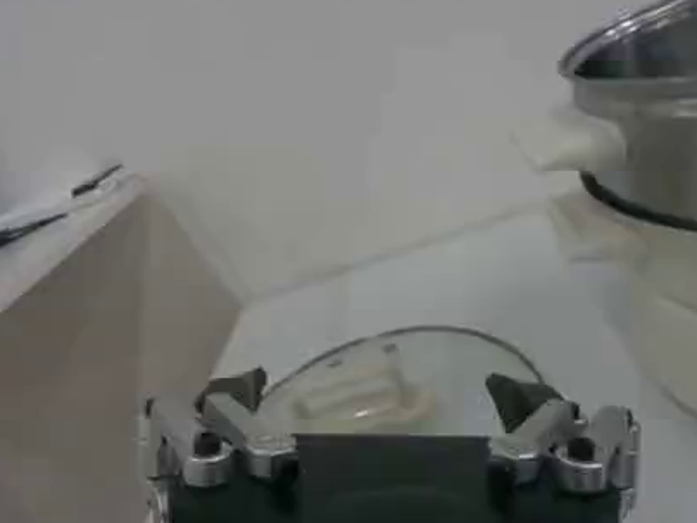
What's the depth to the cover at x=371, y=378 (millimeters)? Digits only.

470

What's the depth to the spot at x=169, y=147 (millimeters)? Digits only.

716

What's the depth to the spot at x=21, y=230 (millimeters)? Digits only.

641

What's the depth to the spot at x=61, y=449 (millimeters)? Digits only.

932

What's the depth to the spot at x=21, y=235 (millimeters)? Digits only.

637

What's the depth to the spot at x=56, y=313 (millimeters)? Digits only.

825

